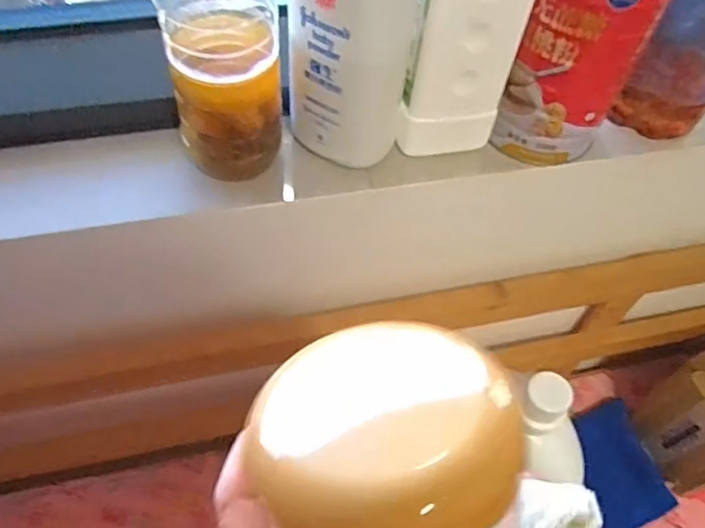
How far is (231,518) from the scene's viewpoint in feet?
0.722

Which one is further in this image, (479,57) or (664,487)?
(664,487)

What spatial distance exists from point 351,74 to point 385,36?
3.3cm

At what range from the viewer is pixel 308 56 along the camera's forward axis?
0.440 metres

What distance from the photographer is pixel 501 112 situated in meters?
0.504

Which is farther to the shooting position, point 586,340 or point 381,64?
point 586,340

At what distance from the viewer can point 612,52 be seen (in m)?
0.449

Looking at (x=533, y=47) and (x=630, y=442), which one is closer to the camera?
(x=533, y=47)

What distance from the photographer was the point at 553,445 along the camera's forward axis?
2.032 feet

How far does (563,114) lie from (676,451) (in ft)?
1.763

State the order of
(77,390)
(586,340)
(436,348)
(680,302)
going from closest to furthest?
1. (436,348)
2. (77,390)
3. (586,340)
4. (680,302)

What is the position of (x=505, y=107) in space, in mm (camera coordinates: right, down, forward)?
(119, -119, 499)

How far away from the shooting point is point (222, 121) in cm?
44.7

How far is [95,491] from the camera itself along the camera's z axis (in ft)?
2.406

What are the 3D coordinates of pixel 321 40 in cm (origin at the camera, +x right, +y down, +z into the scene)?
(-2.3, -14.5, 42.4)

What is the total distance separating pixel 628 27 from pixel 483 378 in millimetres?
318

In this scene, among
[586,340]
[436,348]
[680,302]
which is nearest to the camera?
[436,348]

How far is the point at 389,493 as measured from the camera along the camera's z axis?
6.93 inches

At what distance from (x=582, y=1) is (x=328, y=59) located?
0.167m

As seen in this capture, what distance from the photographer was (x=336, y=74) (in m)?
0.436

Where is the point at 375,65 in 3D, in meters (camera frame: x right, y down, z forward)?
(0.013, -0.131, 0.429)

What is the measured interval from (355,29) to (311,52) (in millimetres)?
41

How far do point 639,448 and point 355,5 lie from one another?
26.98 inches
